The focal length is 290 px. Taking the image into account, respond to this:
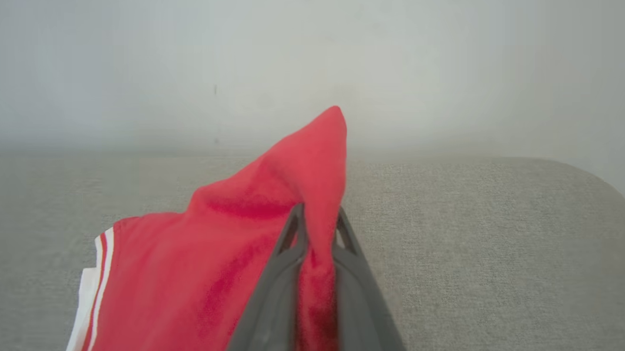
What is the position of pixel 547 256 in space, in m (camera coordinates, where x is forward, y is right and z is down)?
(0.203, 0.176, 0.061)

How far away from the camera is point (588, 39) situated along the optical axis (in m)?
0.299

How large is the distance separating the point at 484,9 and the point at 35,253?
43.3 cm

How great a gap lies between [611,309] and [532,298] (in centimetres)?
6.1

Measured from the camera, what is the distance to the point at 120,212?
0.206m

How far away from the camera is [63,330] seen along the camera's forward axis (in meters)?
0.156

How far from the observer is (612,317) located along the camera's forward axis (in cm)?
17.5

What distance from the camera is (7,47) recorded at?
1.124 ft

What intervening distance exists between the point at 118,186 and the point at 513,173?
0.343 meters

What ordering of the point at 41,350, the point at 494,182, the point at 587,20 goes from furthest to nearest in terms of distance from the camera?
the point at 587,20
the point at 494,182
the point at 41,350

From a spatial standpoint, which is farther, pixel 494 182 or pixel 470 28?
pixel 470 28

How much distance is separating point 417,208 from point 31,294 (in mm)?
258

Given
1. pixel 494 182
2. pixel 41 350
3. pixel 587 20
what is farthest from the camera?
pixel 587 20

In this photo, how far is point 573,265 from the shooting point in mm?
200

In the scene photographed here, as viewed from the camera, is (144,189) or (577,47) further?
(577,47)

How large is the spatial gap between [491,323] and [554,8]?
319 millimetres

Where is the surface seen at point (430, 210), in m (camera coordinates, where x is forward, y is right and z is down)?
(0.224, 0.093, 0.028)

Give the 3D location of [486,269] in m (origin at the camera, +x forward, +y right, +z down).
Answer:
(0.193, 0.122, 0.066)

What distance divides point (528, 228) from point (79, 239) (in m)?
0.329

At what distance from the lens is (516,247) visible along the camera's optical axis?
0.206 metres

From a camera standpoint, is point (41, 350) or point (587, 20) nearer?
point (41, 350)

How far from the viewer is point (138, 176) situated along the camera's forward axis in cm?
23.1

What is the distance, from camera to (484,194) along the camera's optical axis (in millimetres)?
240
